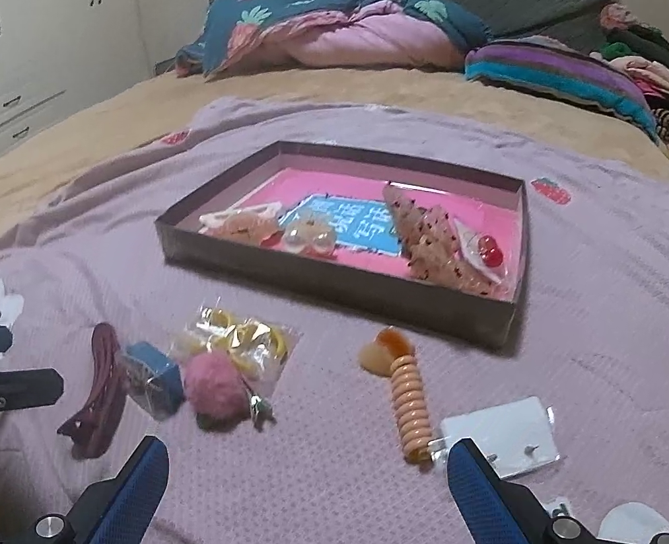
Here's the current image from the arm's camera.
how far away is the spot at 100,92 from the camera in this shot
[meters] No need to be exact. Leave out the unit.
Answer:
2.20
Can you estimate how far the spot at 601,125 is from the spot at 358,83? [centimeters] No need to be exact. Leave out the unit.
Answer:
66
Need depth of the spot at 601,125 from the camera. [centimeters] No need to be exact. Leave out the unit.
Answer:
84
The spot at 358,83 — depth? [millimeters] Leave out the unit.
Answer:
1030
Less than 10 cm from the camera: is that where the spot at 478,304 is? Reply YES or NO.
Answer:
NO.
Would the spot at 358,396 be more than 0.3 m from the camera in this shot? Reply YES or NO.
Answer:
NO.
